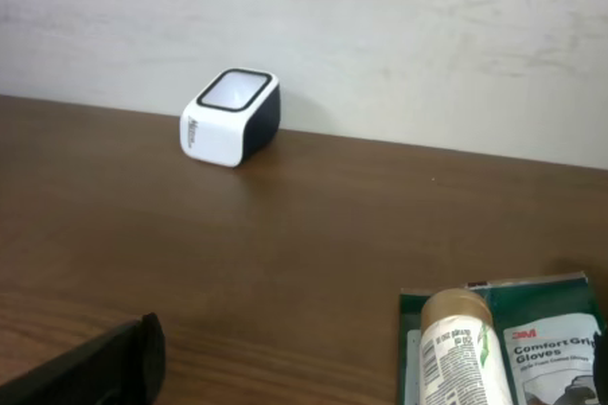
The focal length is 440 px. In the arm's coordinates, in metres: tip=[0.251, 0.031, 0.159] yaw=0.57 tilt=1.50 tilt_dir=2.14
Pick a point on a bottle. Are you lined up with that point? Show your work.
Bottle: at (466, 351)
Where the gripper would land, going straight down: below the image
Offset right in the image ≈ 0.059 m
Offset up in the image ≈ 0.103 m
Image right, in the arm's axes = (cos(yaw), sin(yaw)) = (cos(0.57), sin(0.57)) = (0.842, 0.540)
Image up, in the arm's axes = (-sin(yaw), cos(yaw)) = (-0.540, 0.842)
Move = offset right × image right + offset up × image up = 0.059 × (0.842, 0.540) + 0.103 × (-0.540, 0.842) = (-0.006, 0.119) m
New position = tip + move = (0.251, 0.031) + (-0.006, 0.119) = (0.245, 0.150) m
Distance to move = √((-0.006)² + 0.119²) = 0.119 m
Lined up (within 0.02 m)? 0.119 ≥ 0.02, so no
